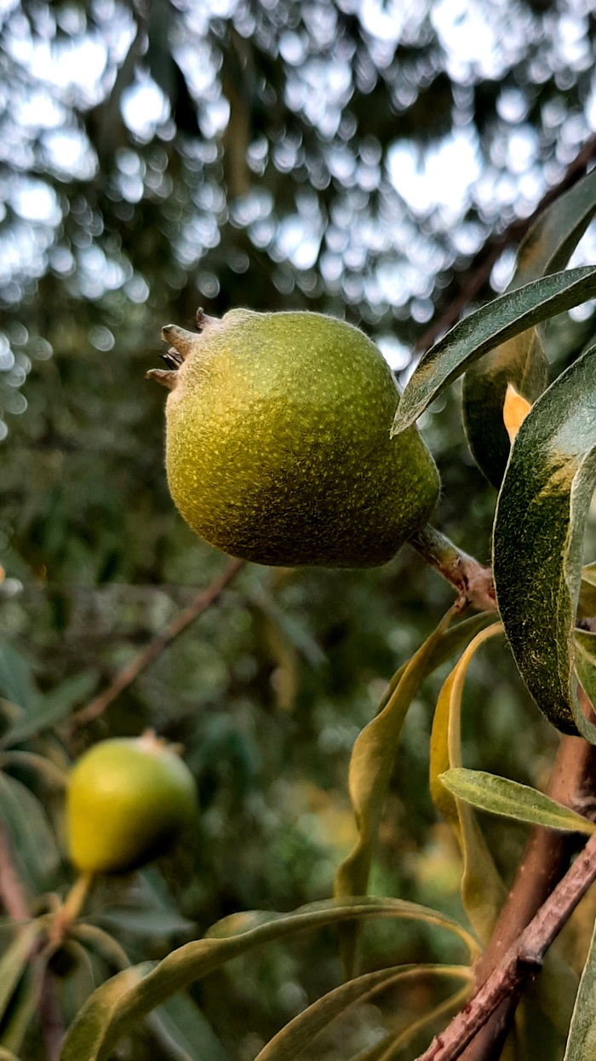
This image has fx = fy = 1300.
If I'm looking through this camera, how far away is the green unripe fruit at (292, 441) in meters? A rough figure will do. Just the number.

0.15

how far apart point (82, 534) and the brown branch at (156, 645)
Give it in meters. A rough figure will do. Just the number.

0.12

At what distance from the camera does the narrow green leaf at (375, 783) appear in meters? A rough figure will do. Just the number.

0.17

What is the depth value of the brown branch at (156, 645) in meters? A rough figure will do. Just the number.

0.35

